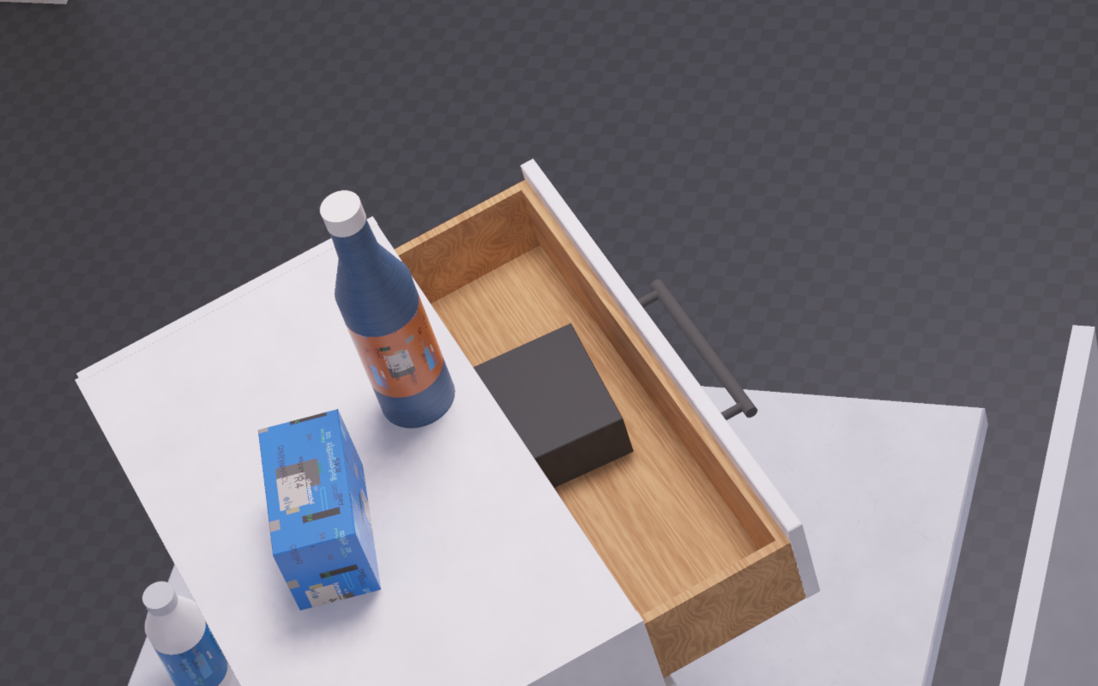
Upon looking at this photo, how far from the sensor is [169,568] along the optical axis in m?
4.181

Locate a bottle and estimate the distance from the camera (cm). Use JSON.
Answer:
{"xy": [386, 320], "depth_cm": 236.2}

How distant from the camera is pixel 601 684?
2332 millimetres

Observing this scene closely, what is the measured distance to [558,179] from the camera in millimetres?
4463

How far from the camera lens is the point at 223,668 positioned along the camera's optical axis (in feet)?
9.808

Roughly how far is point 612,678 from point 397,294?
32.6 cm

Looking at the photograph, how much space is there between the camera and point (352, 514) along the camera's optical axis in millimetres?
2328

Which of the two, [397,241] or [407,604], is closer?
[407,604]

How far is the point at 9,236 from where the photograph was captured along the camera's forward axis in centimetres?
462.9

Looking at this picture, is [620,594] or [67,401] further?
[67,401]

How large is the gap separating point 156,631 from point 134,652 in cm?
120.7

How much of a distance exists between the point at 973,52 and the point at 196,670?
188.8 centimetres

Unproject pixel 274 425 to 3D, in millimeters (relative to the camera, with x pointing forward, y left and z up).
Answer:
(2396, 208, -63)

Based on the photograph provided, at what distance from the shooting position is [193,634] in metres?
2.927

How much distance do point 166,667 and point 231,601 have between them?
590 millimetres

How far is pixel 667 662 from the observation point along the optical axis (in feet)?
7.817

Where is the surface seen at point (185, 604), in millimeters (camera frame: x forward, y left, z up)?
(2928, 335, -241)

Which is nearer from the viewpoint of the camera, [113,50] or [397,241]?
[397,241]
